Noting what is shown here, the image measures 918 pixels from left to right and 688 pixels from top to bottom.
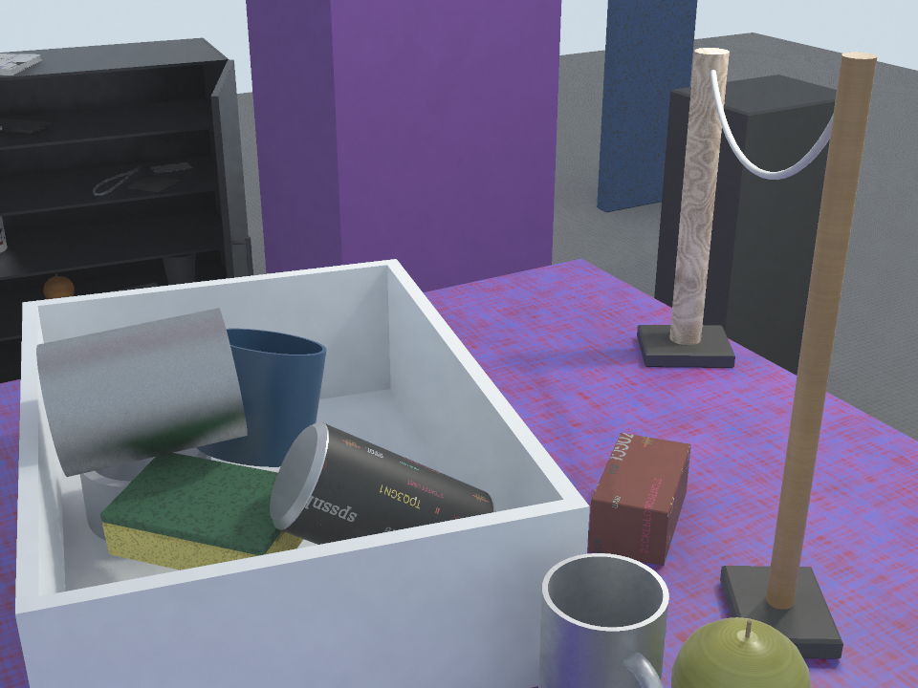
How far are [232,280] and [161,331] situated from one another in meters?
0.234

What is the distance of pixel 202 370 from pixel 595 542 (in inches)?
11.61

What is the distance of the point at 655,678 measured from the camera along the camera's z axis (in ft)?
1.851

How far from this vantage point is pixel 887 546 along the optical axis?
32.08 inches

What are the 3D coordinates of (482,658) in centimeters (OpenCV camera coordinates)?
(1.3, 18.0, 66.4)

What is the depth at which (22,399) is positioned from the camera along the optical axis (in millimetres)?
756

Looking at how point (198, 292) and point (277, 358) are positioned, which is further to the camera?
point (198, 292)

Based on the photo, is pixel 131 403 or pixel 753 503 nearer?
pixel 131 403

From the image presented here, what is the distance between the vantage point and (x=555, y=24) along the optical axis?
1945mm

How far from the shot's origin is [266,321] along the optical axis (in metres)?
0.960

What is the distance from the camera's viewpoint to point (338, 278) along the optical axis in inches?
38.00

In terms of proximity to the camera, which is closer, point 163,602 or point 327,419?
point 163,602

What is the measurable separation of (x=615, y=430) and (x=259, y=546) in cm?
39.0

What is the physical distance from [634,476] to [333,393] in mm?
305

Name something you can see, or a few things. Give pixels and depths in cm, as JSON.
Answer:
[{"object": "sponge", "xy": [194, 514], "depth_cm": 68.8}, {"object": "mug", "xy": [141, 391], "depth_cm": 69.3}]

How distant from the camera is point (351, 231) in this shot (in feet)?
6.233

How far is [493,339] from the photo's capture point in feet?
3.688

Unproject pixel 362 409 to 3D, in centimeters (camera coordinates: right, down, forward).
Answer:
(-8.2, 5.6, 99.0)
